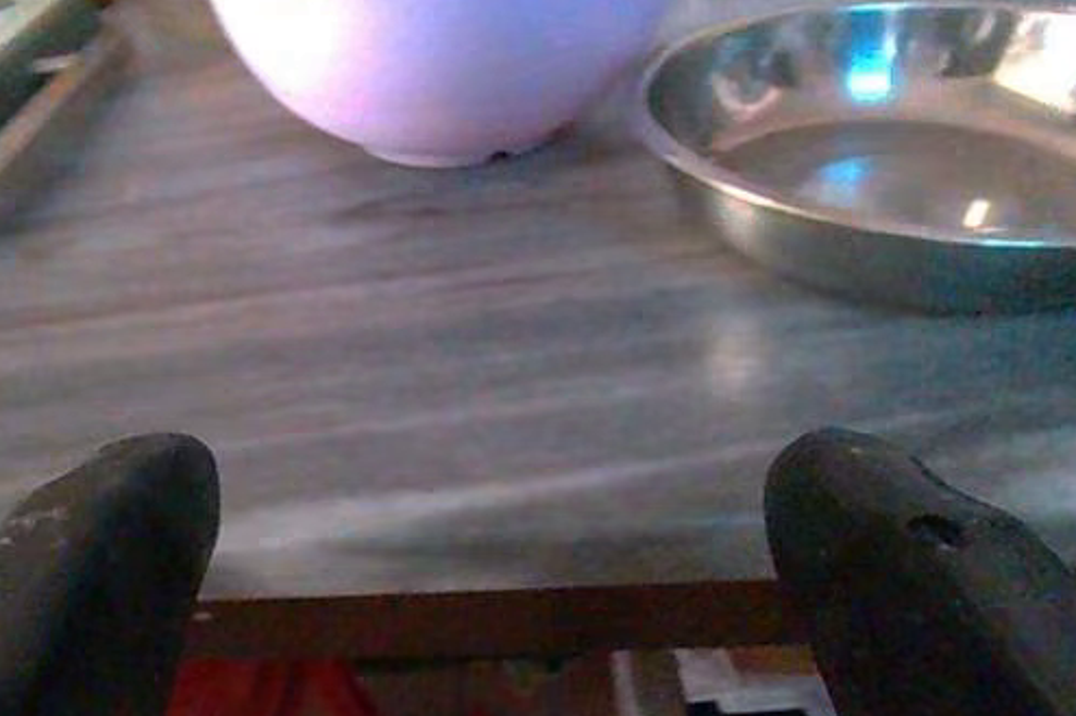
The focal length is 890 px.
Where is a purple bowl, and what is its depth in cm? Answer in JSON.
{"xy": [434, 20], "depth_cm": 19.7}
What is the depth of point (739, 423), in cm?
16.5
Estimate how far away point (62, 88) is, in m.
0.299
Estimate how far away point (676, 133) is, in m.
0.226
